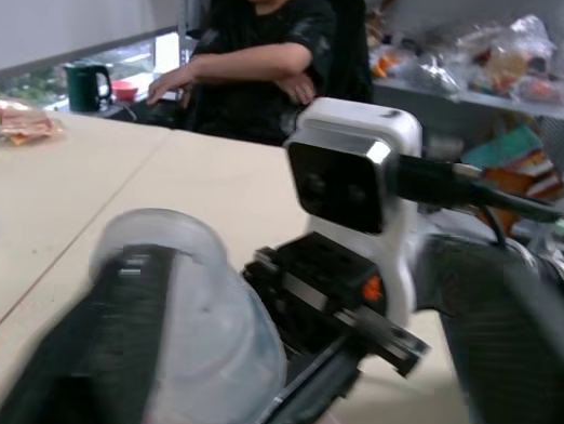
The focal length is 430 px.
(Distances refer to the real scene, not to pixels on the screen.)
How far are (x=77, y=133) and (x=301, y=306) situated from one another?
0.604 metres

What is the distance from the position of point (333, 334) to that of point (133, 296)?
0.105 m

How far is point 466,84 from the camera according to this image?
4.737 ft

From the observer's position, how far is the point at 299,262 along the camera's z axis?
6.96 inches

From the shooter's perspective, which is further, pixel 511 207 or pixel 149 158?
pixel 149 158

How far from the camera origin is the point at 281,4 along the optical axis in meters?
1.089

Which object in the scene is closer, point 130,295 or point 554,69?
point 130,295

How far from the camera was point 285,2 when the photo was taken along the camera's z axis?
3.564ft

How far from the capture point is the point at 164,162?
24.40 inches

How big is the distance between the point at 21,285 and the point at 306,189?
309 mm

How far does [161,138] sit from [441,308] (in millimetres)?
651

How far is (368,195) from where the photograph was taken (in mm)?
164

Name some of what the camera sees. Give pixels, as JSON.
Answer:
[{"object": "person", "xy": [262, 53]}]

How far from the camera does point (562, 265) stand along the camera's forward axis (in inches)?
11.38

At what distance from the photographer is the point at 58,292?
366 mm

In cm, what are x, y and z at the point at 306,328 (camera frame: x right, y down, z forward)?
(1.0, 4.7, 17.4)

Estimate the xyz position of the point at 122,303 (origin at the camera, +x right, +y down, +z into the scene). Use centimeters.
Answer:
(-2.8, 1.6, 7.3)
